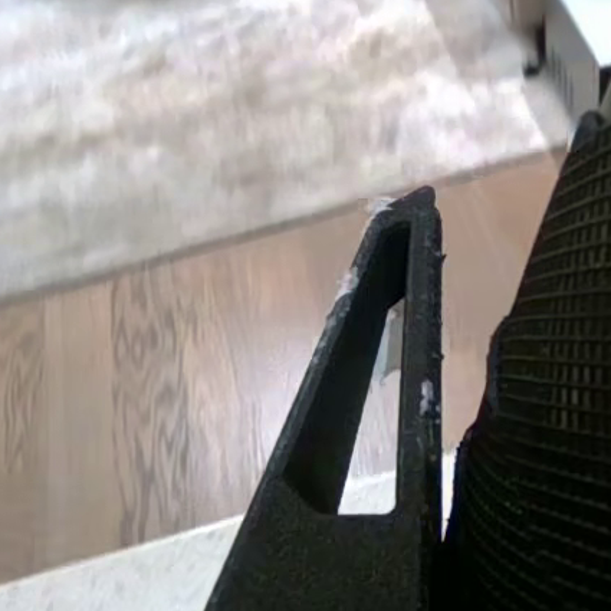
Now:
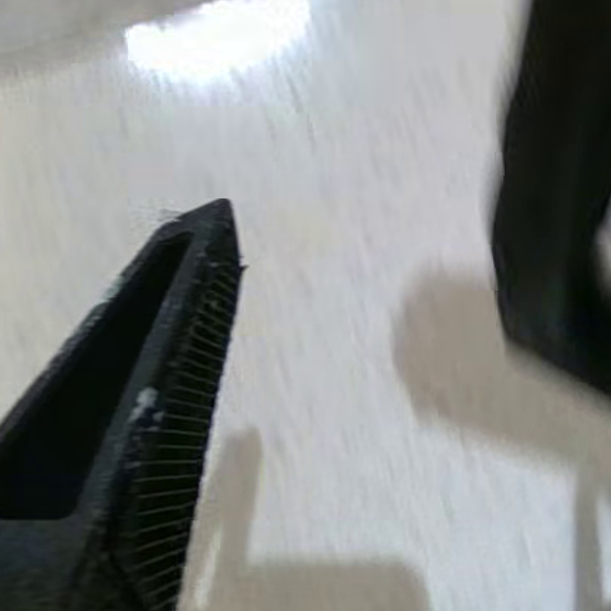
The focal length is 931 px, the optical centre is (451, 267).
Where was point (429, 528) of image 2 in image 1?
out of view
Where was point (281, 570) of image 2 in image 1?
out of view
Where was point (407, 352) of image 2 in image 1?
out of view
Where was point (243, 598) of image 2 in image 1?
out of view
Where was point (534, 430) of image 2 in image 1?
out of view
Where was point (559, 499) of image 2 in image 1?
out of view
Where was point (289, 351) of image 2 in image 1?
out of view
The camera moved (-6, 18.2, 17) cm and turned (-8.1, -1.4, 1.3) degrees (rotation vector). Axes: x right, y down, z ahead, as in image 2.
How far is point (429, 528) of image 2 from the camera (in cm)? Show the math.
In image 1: out of view, so can't triangulate
Estimated depth ≈ 24.1 cm
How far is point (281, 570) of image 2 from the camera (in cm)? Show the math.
In image 1: out of view, so can't triangulate
Estimated depth ≈ 23.9 cm
